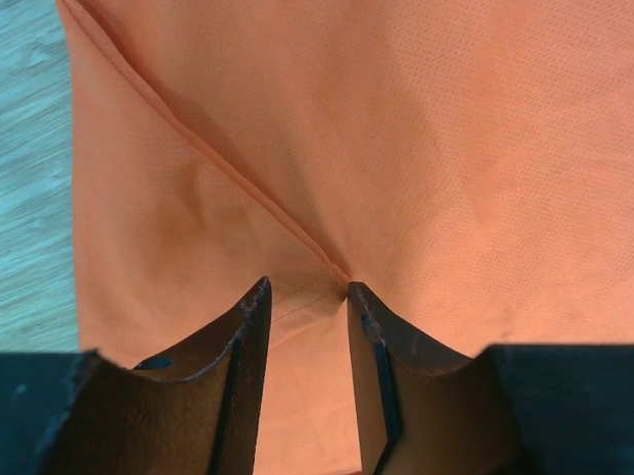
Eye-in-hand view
Prompt: How much extra distance from the camera does the point at column 350, row 307 have compared with the point at column 66, row 20? Tell me briefly.
Response: Looks like 3.4 cm.

Prompt: Seen from the camera, which is farther off, the point at column 97, row 289 or the point at column 375, row 151? Answer in a sentence.
Response: That's the point at column 97, row 289.

Prompt: Could you check if the point at column 562, row 306 is closer to the camera than 22 cm? Answer yes or no.
Response: Yes

Prompt: Distance between the point at column 350, row 307 and the point at column 83, row 177 please
Answer in a sentence.
Response: That's roughly 10.3 cm.

Prompt: How far away from the viewer does the point at column 344, row 207 sit? Answer in a sentence.
Response: It's 14.3 cm away.

Prompt: What's the as-the-crow-flies distance from the point at column 344, row 207 to the point at column 97, row 289? Tell me briefly.
Response: Close to 10.1 cm.

Prompt: Estimate how far the point at column 562, row 306 lies from the point at column 66, row 20 in the physical scene. Answer in a sentence.
Response: They're about 20.0 cm apart.

Prompt: Compute the depth of the point at column 83, row 177 in camera coordinates. Tell me briefly.
Response: Around 13.5 cm.

